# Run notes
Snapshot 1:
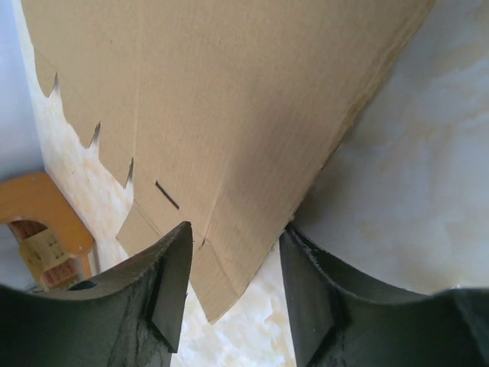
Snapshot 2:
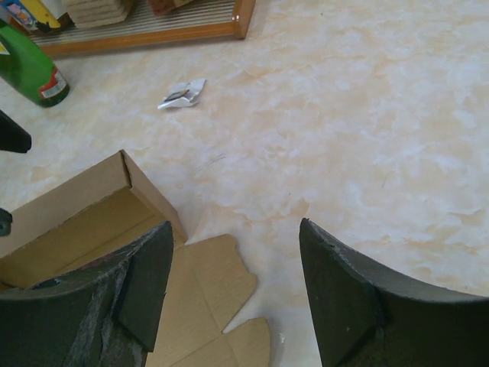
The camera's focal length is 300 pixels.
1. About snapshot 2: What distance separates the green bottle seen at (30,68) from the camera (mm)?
422 mm
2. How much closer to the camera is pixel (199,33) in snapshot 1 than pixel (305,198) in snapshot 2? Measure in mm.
150 mm
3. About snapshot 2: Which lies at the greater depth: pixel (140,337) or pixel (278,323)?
Pixel (278,323)
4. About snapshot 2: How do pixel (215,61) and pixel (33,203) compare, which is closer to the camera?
Pixel (33,203)
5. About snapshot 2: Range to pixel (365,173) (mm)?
289 mm
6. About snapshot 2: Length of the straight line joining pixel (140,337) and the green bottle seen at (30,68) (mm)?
475 mm
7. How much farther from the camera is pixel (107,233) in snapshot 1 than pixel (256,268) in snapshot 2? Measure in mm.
129 mm
